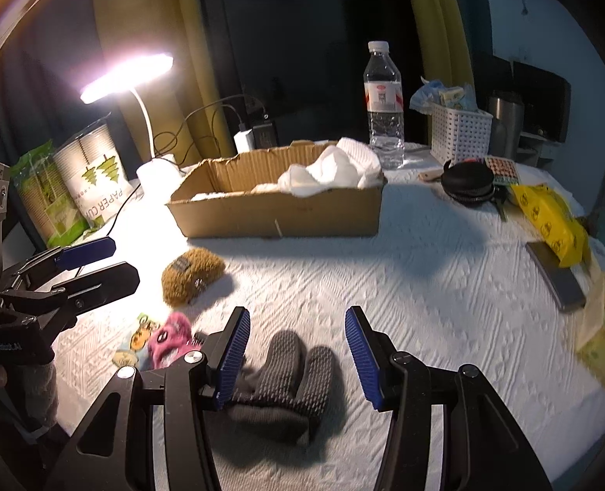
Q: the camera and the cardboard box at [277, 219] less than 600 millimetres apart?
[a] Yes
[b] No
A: [a]
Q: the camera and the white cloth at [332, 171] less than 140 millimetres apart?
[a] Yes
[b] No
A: [b]
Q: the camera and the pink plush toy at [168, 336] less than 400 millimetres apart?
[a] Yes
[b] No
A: [a]
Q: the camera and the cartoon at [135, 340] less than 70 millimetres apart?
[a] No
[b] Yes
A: [a]
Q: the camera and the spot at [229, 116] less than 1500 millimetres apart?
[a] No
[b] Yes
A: [b]
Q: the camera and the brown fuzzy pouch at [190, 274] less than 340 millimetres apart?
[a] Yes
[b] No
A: [a]
